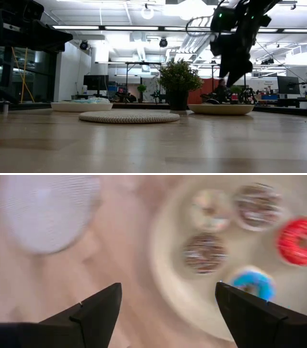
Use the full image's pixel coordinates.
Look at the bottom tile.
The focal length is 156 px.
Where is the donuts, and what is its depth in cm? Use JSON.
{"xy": [205, 252], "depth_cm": 18.4}
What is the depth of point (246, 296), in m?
0.081
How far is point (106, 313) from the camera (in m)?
0.080
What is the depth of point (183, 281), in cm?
20.6
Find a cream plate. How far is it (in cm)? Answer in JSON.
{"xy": [170, 273], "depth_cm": 20.2}
